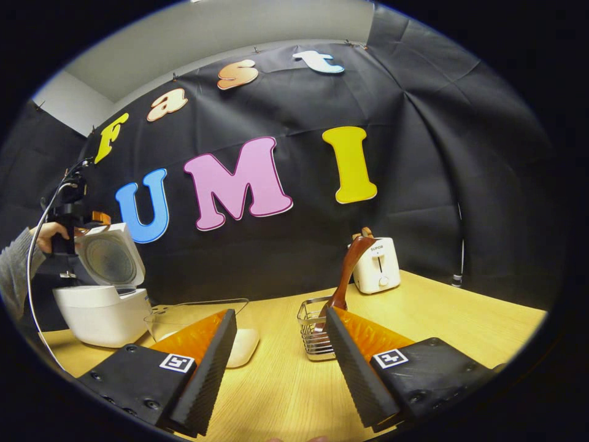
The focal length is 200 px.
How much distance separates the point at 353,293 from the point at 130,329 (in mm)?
617

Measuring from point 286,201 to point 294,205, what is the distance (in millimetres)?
29

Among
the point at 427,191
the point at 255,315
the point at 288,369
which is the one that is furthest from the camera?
the point at 427,191

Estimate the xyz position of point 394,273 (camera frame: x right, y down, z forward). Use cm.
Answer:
(28.1, 16.1, 47.7)

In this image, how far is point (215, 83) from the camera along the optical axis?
0.656 meters

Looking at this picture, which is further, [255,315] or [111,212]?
[111,212]

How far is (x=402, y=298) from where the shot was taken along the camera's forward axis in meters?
0.399

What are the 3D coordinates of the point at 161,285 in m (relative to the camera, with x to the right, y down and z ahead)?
(-0.562, 0.311, 0.650)

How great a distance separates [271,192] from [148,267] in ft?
2.078

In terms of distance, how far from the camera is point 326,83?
2.070 feet

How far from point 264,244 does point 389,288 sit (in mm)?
434

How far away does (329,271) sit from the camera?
0.661 meters

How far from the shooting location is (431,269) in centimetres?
59.6

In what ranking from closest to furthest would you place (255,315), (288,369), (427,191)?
1. (288,369)
2. (255,315)
3. (427,191)

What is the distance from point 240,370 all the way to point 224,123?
84.7 cm

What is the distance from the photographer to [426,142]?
587 mm

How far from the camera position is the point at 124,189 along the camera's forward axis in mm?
614

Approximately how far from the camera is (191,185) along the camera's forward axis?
24.95 inches

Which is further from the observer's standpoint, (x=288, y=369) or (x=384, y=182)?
(x=384, y=182)

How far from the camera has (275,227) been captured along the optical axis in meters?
0.643

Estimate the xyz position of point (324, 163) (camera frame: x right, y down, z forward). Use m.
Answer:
(0.106, -0.220, 0.633)

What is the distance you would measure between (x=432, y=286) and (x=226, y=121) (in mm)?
926
